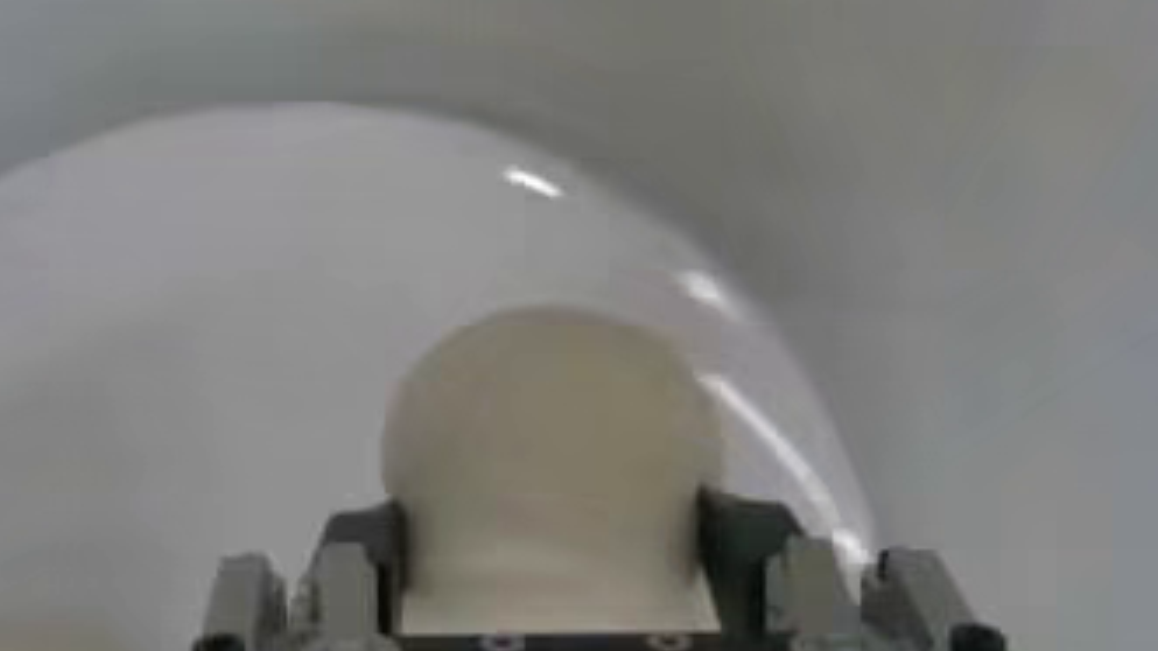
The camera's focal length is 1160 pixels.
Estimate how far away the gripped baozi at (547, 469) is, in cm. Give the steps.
Physical size ≈ 6.9 cm
Edge pixels: (383, 469), (722, 469)
Apparent size = 722 − 383 = 339 px
Depth = focal length × physical size ÷ apparent size = 1160 × 6.9 ÷ 339 = 23.6 cm
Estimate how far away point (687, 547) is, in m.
0.231
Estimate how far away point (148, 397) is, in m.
0.288
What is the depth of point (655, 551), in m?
0.228
